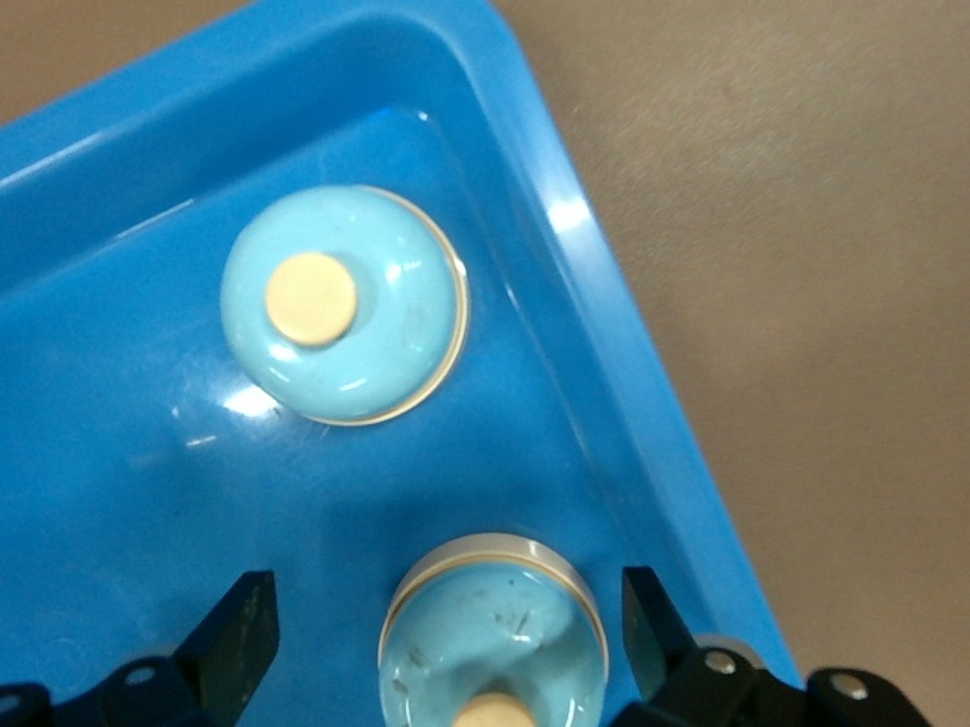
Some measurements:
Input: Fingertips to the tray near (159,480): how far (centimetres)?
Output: The gap from the gripper tips to the tray near (159,480) is around 9 centimeters.
